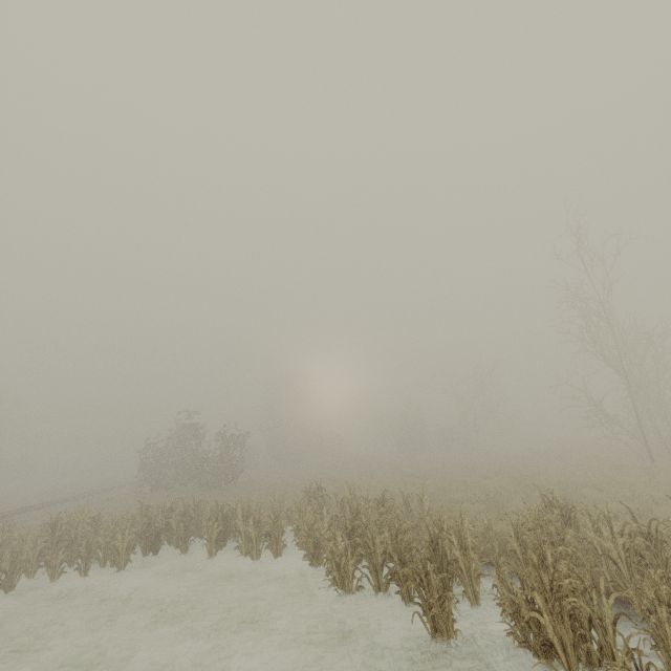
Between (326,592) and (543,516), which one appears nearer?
(543,516)

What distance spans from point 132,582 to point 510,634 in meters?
11.9

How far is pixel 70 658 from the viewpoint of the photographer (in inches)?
304

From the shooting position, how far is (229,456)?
28609mm

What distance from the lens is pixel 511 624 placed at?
6770mm

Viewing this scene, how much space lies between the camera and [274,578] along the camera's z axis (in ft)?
35.8

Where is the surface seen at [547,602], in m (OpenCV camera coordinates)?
(3.22, 4.04, 5.08)

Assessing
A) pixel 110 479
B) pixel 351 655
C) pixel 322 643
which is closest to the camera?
pixel 351 655

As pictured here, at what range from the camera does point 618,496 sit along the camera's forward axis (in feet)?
44.3

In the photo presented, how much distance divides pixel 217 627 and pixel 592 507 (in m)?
13.1

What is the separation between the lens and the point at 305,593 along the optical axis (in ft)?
31.9

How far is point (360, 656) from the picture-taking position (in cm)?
681

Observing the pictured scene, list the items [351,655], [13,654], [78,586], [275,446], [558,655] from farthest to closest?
[275,446] → [78,586] → [13,654] → [351,655] → [558,655]

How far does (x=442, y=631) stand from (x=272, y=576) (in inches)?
266

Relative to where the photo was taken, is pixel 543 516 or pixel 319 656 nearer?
pixel 319 656

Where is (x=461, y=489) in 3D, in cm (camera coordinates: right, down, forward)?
(677, 823, 1797)

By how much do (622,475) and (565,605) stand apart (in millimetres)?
16844

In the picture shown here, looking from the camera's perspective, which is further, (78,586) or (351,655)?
(78,586)

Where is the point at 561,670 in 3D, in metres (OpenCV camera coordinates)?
(3.77, 5.59, 5.59)

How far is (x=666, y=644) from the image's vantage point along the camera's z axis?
15.7ft
